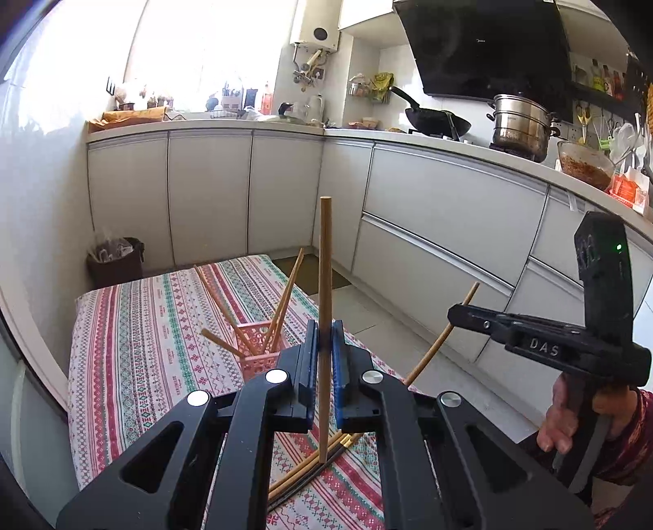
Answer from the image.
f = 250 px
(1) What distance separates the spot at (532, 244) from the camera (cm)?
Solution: 53.7 centimeters
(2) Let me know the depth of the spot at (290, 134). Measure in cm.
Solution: 113.0 centimeters
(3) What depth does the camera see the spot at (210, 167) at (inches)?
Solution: 38.9 inches
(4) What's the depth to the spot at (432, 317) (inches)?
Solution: 35.1 inches
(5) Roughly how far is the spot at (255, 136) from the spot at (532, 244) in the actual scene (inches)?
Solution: 46.6 inches
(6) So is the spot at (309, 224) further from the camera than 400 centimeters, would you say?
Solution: No
